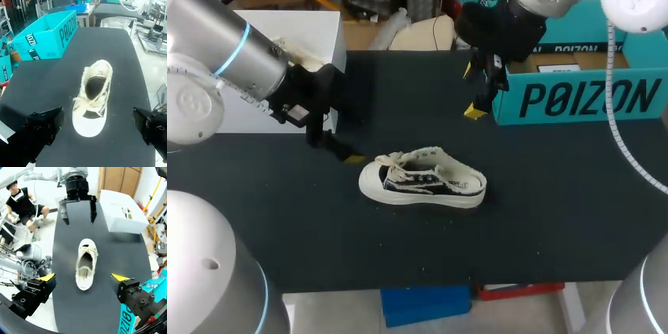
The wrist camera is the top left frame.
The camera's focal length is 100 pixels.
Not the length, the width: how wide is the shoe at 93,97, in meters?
0.08m
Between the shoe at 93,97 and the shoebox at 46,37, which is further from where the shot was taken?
the shoebox
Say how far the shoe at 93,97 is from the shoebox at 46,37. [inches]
13in
